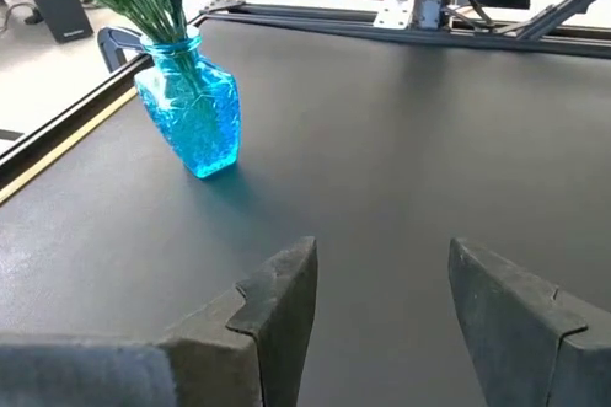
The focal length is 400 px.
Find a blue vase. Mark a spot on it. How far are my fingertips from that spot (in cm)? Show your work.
Where the fingertips would meet: at (388, 259), depth ≈ 11.0 cm
Blue vase: at (189, 92), depth ≈ 33.0 cm
Forward = object depth - fingertip depth = 33.0 - 11.0 = 22.0 cm
Right of the fingertips ≈ -14.5 cm
Down from the fingertips ≈ -10.0 cm
Distance = √(forward² + right² + down²) = √(22.0² + (-14.5)² + (-10.0)²) = 28.2 cm
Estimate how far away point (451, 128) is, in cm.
45.0
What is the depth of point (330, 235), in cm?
33.7
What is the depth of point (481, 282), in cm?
8.5
